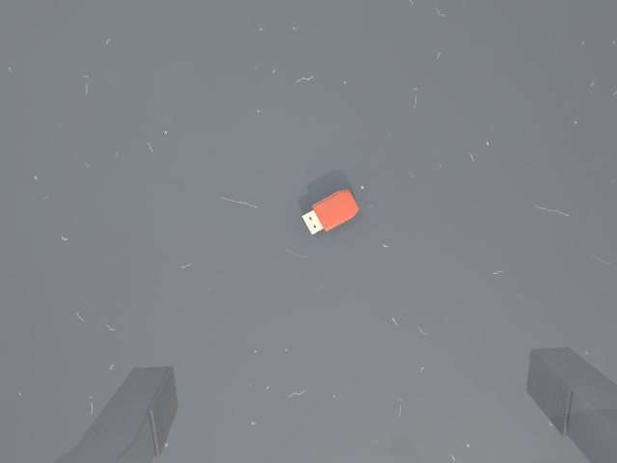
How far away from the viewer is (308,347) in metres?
0.321

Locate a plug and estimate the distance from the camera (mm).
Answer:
(331,211), 303 mm

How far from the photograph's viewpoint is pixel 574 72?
0.311 m

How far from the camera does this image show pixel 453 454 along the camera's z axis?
1.095 ft

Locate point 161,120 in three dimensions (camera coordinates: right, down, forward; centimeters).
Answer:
(-9.8, -7.4, 30.2)

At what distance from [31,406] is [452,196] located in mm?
328

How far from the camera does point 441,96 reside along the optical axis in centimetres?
30.9

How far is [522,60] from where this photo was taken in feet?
1.014

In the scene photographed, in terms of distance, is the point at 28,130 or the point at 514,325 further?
the point at 514,325

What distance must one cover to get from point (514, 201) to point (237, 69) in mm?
211

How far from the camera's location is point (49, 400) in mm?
317

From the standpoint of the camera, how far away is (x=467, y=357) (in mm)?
327

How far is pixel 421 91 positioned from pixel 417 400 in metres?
0.219

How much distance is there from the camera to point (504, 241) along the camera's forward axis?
1.051 feet

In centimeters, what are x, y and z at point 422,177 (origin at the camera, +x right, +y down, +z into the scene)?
(7.9, -3.8, 31.4)

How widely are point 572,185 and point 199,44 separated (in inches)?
10.78
